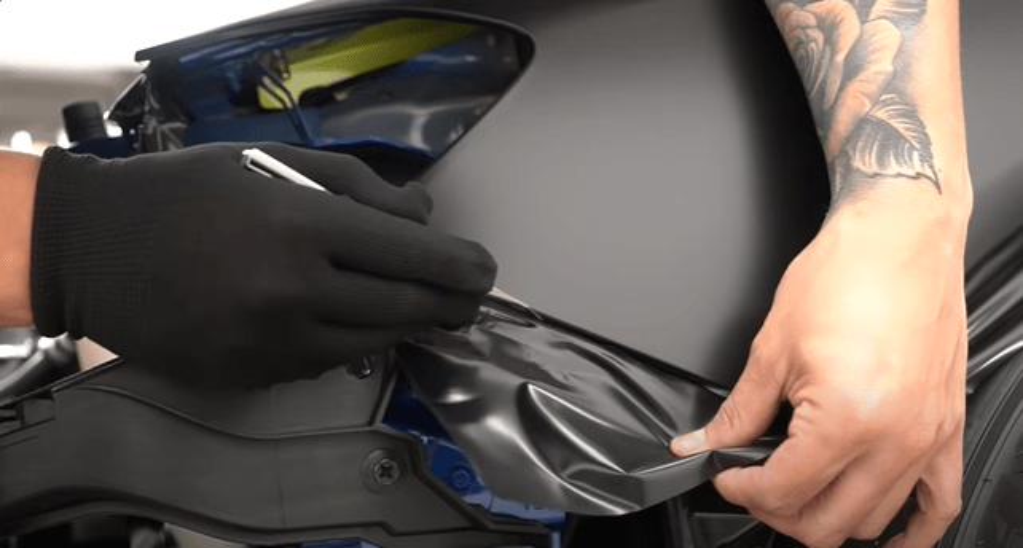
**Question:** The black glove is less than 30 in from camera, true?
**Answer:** Yes.

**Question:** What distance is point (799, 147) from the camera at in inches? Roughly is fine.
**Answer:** Point (799, 147) has a depth from the camera of 24 in.

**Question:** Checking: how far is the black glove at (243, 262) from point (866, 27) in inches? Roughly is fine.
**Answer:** The distance from the black glove at (243, 262) to point (866, 27) is 11 in.

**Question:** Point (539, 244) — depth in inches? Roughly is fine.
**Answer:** In this image, the depth of point (539, 244) is roughly 23 in.

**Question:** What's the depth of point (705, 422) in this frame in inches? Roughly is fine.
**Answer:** The camera depth at point (705, 422) is 22 in.

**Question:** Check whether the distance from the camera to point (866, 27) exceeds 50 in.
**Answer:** No.

